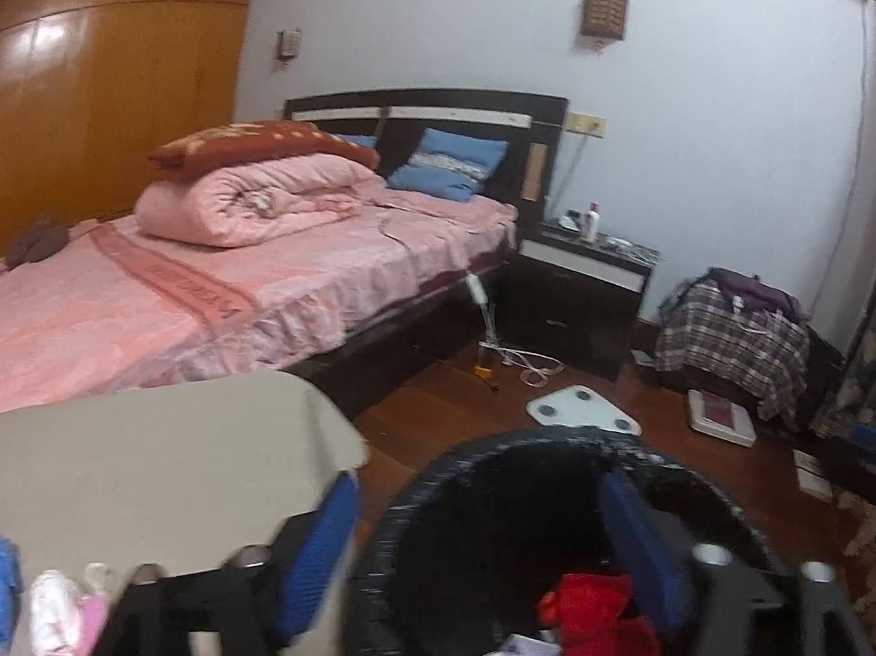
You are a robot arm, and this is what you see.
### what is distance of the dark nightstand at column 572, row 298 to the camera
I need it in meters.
1.409 m

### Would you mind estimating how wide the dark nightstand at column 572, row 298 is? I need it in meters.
0.504 m

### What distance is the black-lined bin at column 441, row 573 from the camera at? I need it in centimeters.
27.1 cm

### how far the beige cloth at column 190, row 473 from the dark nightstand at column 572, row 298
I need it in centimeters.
132.5 cm

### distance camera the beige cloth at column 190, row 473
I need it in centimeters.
26.7 cm

